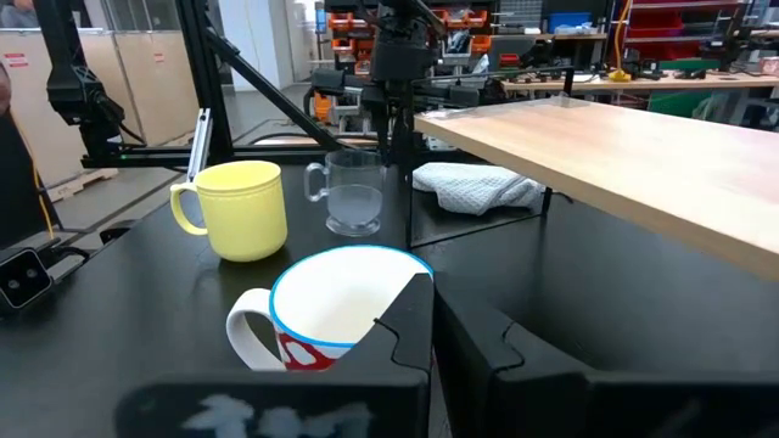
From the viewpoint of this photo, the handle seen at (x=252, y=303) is 211 millimeters away.
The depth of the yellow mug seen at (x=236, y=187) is 382 millimeters.
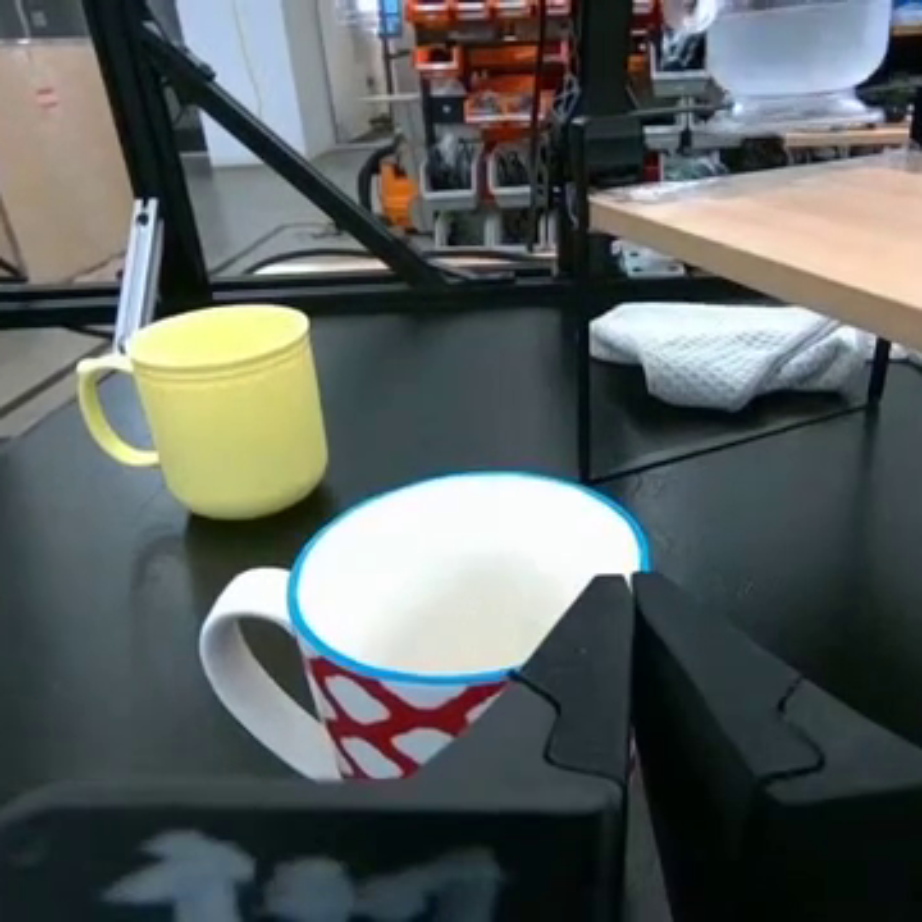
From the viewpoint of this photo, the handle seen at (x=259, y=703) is 235 millimeters away.
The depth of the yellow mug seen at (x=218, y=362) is 376 millimeters.
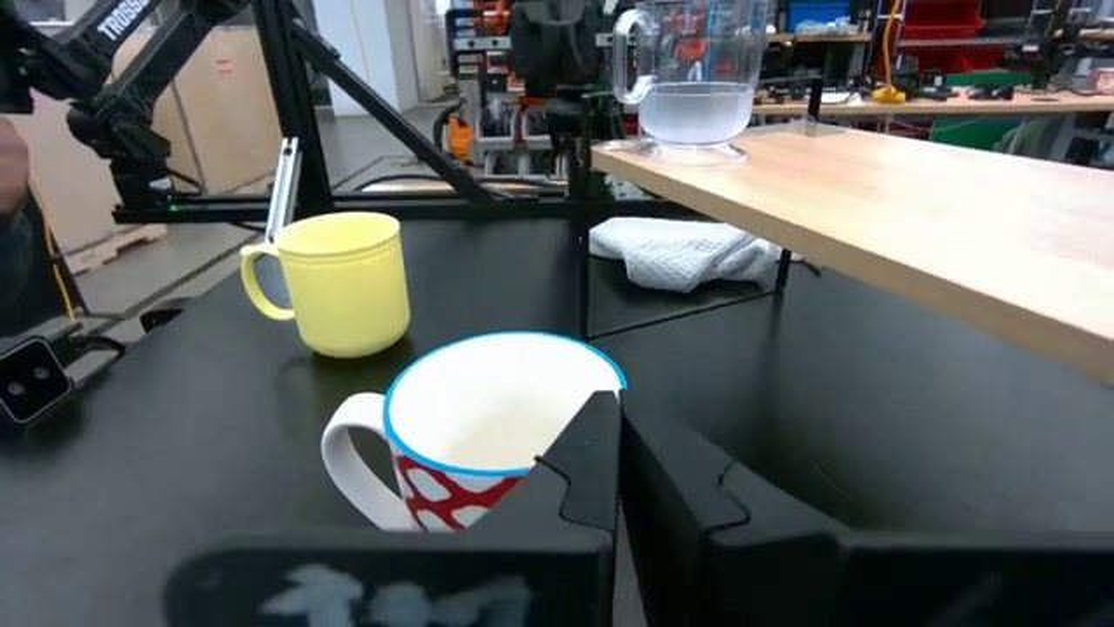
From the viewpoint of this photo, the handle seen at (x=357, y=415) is 210 millimeters away.
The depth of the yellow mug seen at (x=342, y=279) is 388 millimeters.
